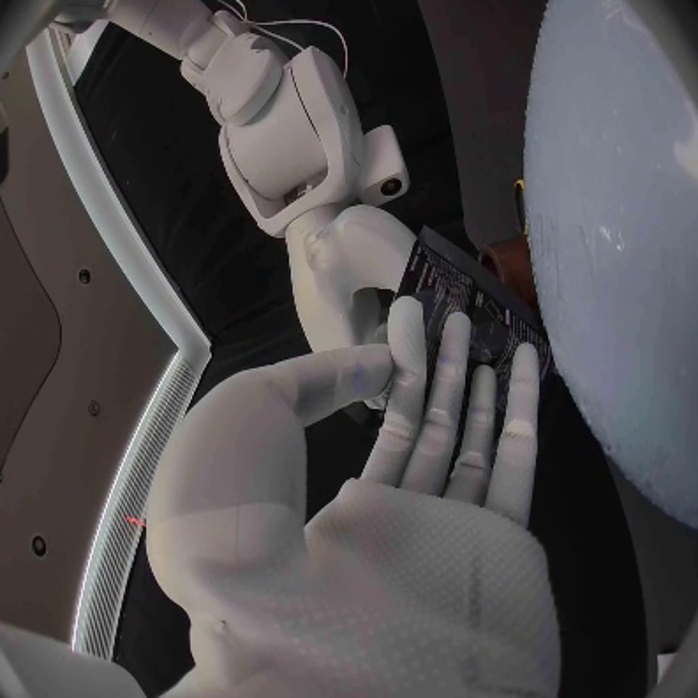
Q1. Tell me how far into the scene pixel (159, 284) sits, measured from the camera.
1. 646 mm
2. 188 mm
3. 348 mm
4. 1199 mm
A1. 4

Q2. Could you estimate how far pixel (517, 284) is from the camera?
1. 82 mm
2. 118 mm
3. 171 mm
4. 246 mm
A2. 4

Q3. At what distance from the camera does pixel (152, 270) appear?
1. 170 mm
2. 322 mm
3. 1154 mm
4. 610 mm
A3. 3

Q4. Estimate the distance between the camera and pixel (445, 194).
1. 959 mm
2. 1836 mm
A4. 1

Q5. Of pixel (166, 402) and pixel (170, 148), which has the smaller depth?
1. pixel (166, 402)
2. pixel (170, 148)
A5. 2

Q6. what is distance of pixel (198, 363) to the camera
1. 4991 mm
2. 2669 mm
3. 9332 mm
4. 1427 mm
A6. 4

